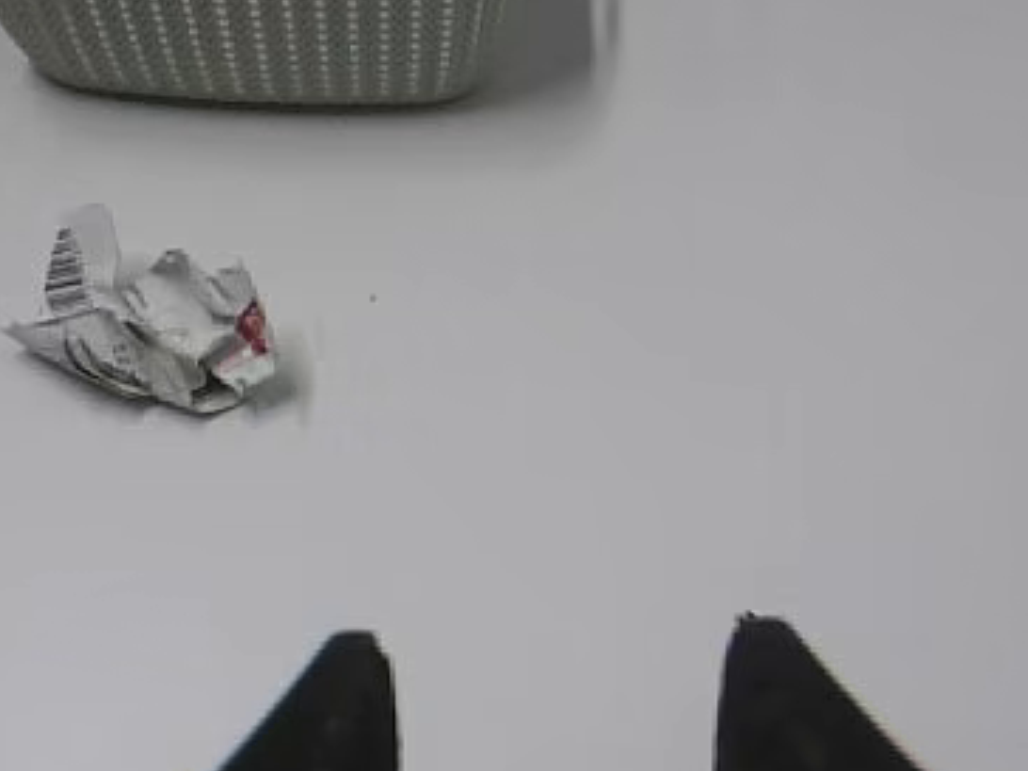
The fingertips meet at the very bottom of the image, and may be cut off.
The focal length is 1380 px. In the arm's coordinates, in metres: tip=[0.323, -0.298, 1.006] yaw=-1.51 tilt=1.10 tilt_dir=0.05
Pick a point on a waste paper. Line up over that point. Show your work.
Waste paper: at (142, 323)
Going straight down, the gripper lands: below the image
Offset right in the image ~ -0.117 m
Offset up in the image ~ 0.234 m
Image right, in the arm's axes = (cos(yaw), sin(yaw)) = (cos(-1.51), sin(-1.51)) = (0.061, -0.998)
Image up, in the arm's axes = (-sin(yaw), cos(yaw)) = (0.998, 0.061)
Move = offset right * image right + offset up * image up = -0.117 * (0.061, -0.998) + 0.234 * (0.998, 0.061) = (0.226, 0.131) m
New position = tip + move = (0.323, -0.298) + (0.226, 0.131) = (0.549, -0.167) m
Length of the move = sqrt(0.226**2 + 0.131**2) = 0.261 m
Already lined up (within 0.02 m)? 0.261 >= 0.02, so no
